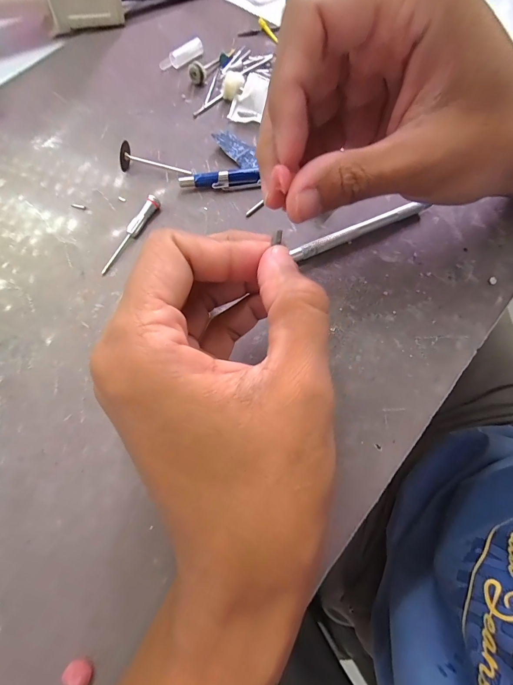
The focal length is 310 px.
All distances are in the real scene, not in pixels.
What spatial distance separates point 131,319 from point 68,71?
0.304 m

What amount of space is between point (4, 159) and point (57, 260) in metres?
0.102

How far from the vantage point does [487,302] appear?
7.28 inches

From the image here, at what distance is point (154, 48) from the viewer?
0.868ft

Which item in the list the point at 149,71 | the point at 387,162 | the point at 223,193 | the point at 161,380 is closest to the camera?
the point at 161,380

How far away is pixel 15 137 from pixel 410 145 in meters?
0.274

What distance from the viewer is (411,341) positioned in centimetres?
17.7

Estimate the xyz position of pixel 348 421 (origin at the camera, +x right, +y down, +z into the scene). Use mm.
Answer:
(48, 41, 162)

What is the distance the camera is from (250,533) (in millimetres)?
84

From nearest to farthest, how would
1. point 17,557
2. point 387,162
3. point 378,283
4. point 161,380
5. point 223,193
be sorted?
point 161,380, point 387,162, point 17,557, point 378,283, point 223,193

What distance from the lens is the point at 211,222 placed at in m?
0.204

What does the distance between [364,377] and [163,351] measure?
121 mm

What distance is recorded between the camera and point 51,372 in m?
0.171

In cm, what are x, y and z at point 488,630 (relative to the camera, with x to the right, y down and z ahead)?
(14.2, 17.6, 18.9)

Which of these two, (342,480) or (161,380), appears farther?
(342,480)

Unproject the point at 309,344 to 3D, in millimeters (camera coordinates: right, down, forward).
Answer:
(16, 0, 96)

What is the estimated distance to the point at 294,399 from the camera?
8.9 centimetres

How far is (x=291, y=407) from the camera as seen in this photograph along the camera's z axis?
0.289ft

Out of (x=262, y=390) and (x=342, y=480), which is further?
(x=342, y=480)

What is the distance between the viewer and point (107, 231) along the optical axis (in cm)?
20.2

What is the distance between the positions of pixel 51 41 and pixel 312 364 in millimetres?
382

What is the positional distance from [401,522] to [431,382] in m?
0.264

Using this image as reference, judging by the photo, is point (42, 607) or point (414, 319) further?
point (414, 319)
